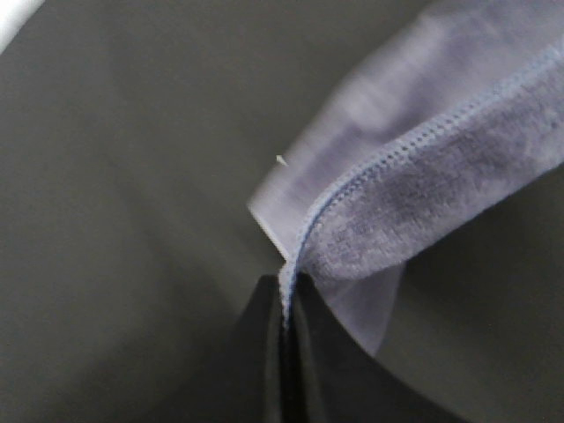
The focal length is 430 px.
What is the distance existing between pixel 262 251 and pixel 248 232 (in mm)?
22

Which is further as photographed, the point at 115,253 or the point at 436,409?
the point at 115,253

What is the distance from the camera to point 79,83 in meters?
0.516

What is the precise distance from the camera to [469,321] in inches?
11.05

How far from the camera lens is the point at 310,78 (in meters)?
0.365

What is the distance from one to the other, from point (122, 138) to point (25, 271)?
0.603 ft

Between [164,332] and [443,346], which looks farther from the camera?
[164,332]

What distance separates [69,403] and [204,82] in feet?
1.082

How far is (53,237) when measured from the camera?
1.558 feet

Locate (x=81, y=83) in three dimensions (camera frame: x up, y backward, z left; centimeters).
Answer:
(12.8, -51.4, 23.3)

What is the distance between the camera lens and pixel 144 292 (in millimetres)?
400

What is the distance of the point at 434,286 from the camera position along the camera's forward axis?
29.2cm

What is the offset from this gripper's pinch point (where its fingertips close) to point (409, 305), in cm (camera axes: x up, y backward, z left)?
(-4.5, -17.7, -8.8)

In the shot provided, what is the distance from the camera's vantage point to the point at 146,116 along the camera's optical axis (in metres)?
0.448

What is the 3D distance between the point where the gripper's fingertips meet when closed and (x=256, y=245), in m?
0.242

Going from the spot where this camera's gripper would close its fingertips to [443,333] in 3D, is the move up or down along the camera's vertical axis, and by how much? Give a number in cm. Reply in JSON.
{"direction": "down", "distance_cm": 6.1}

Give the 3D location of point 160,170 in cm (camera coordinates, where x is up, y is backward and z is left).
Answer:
(2.1, -42.1, 11.5)

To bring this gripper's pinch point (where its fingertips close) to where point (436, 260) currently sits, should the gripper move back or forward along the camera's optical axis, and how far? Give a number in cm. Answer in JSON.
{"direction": "forward", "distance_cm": 17.3}

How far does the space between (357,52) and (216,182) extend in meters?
0.163

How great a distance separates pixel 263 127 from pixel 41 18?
404 mm

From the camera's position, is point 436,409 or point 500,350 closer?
point 436,409

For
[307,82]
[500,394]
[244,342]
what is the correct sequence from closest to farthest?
1. [244,342]
2. [500,394]
3. [307,82]

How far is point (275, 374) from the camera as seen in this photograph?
0.240 ft

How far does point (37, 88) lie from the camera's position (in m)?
0.553

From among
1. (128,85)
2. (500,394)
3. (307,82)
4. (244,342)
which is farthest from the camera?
(128,85)

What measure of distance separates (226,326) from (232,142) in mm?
158

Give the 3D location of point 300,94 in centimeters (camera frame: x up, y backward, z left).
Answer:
(8.2, -36.7, -1.8)
